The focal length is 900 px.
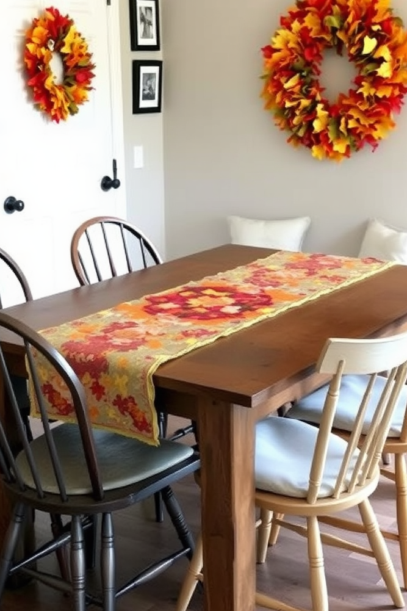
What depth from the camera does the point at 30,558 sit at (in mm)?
2458

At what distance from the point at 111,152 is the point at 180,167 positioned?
48 cm

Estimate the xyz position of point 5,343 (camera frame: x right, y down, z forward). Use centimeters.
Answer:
(-52, 10, 235)

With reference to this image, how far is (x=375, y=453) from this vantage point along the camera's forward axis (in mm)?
2283

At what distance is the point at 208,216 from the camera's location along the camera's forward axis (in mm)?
4965

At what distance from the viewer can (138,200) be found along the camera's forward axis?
491 cm

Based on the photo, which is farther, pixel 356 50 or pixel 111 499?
pixel 356 50

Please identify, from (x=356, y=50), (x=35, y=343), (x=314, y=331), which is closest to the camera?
(x=35, y=343)

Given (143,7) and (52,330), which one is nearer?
(52,330)

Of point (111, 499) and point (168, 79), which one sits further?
point (168, 79)

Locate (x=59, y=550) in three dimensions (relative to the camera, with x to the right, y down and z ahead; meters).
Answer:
(-0.41, 0.70, 2.58)

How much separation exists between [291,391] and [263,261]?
47.9 inches

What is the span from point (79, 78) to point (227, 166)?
3.13ft

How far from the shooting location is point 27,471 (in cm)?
233

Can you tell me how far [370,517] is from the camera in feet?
7.92

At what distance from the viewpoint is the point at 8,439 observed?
8.19 feet

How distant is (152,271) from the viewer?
3232 millimetres

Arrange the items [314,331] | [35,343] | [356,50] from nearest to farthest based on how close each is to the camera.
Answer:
[35,343] → [314,331] → [356,50]

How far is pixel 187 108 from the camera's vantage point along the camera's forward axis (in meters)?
4.89

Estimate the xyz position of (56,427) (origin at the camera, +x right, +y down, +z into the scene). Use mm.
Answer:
(-433, 359, 2658)

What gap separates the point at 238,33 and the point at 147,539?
2765mm

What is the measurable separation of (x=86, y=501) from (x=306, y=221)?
2654mm

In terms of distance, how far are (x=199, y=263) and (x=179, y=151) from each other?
1770mm
